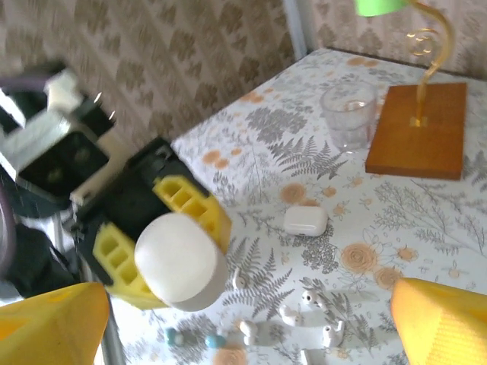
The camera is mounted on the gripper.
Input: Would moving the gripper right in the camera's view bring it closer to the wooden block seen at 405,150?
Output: Yes.
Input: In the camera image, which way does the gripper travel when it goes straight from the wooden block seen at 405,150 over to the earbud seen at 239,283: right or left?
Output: Left.
